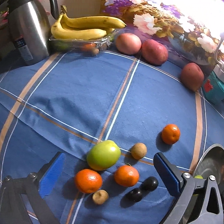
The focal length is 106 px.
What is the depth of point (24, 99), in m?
0.192
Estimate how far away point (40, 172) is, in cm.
6.7
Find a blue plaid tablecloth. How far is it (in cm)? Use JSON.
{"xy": [76, 96], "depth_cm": 19.9}
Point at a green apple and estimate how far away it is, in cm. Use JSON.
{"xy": [104, 154], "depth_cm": 13.6}
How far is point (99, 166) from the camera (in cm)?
13.7
